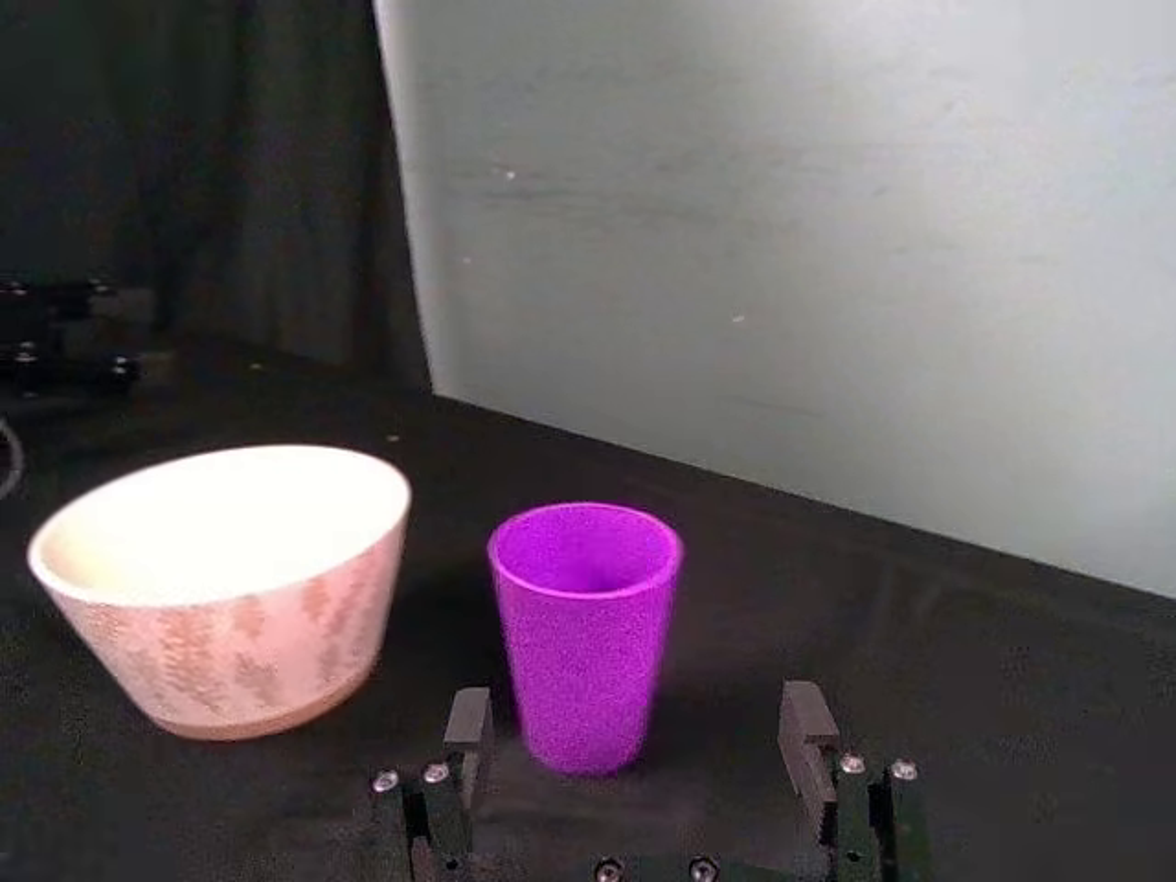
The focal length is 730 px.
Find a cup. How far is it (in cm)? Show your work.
Position in the image: (585, 570)
Endpoints: (542, 763), (595, 503)
Size in pixels = √((595 - 542)² + (763 - 503)²) = 265 px
Real size ≈ 9.8 cm
Depth = focal length × real size / size in pixels = 730 × 9.8 / 265 = 27.0 cm
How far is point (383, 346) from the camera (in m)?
0.97
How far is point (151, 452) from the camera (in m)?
0.53
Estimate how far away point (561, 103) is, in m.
0.82
